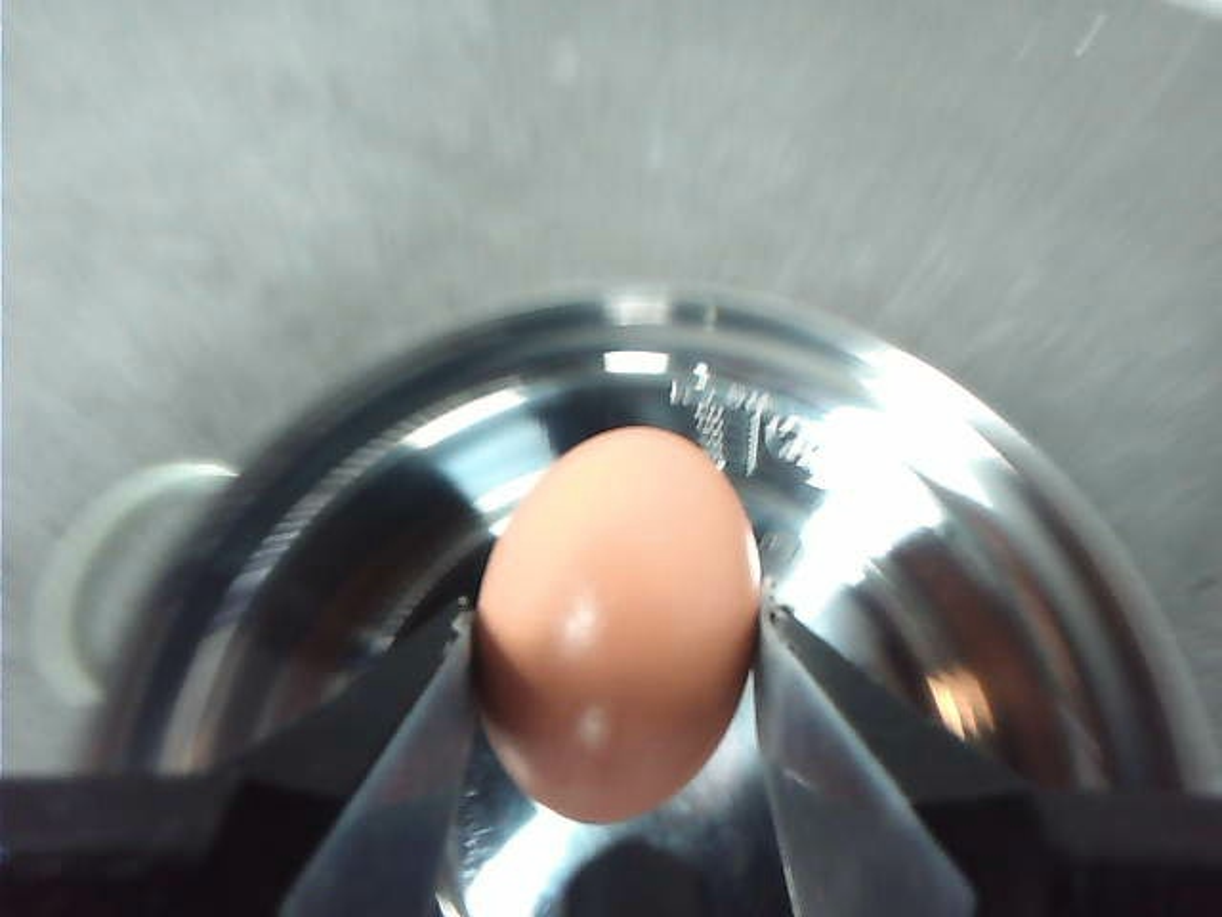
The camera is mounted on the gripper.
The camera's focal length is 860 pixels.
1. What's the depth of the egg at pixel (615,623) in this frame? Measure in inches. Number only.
4.4
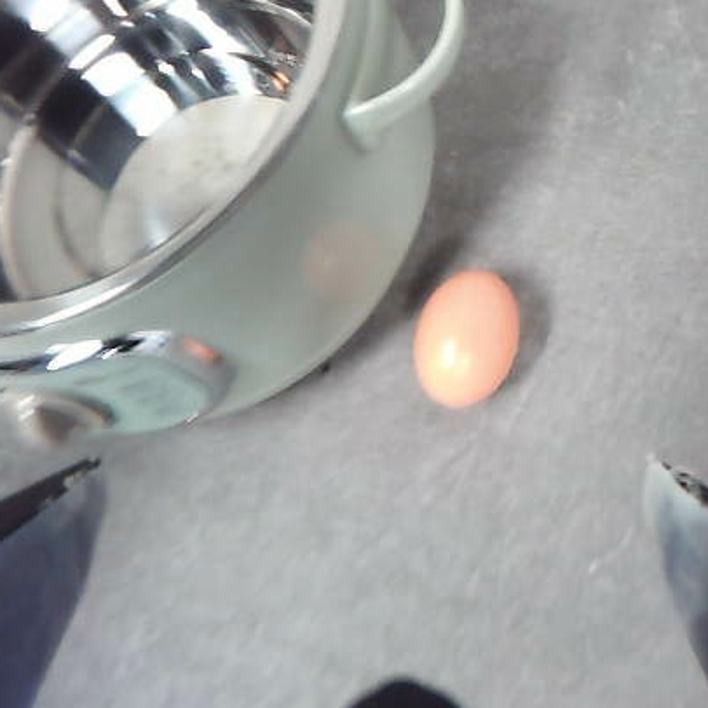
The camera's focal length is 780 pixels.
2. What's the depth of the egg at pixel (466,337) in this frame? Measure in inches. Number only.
12.4
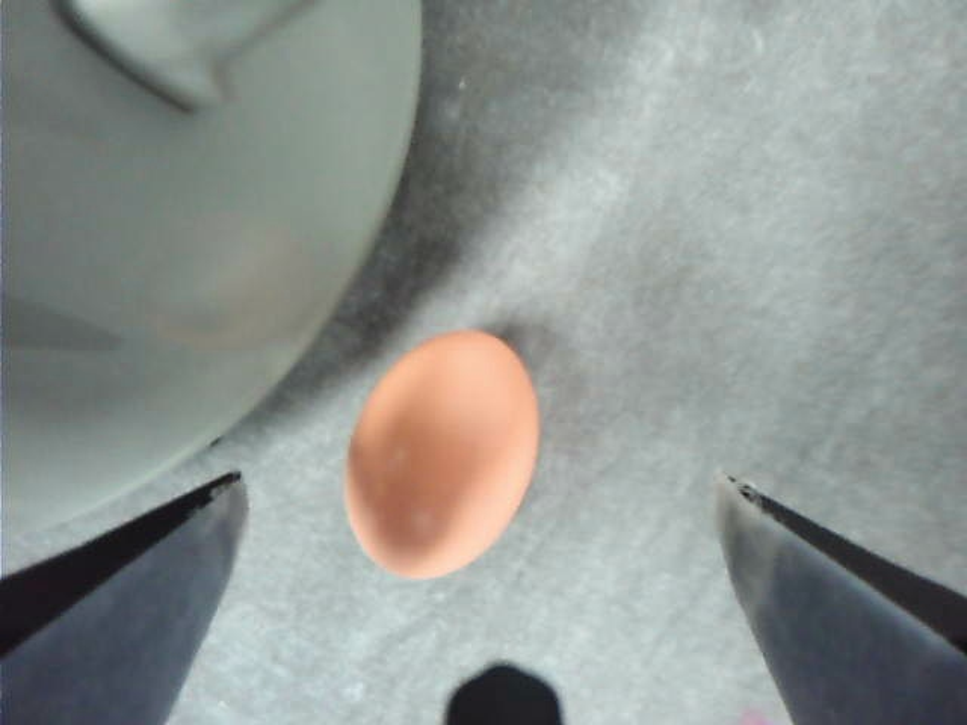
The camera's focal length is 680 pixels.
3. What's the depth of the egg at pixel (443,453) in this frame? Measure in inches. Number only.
5.8
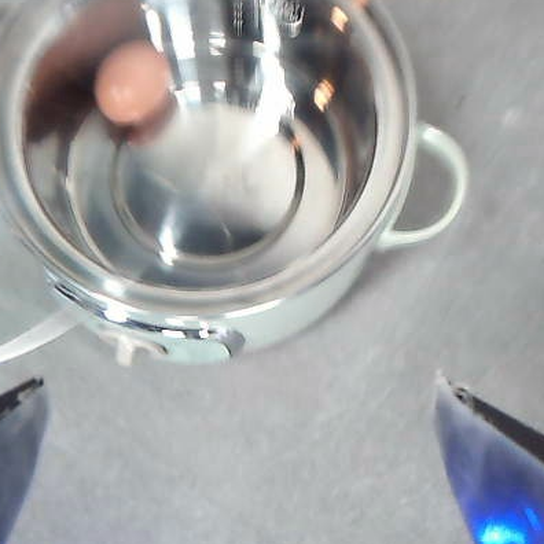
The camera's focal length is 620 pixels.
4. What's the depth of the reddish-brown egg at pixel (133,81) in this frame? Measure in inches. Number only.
15.6
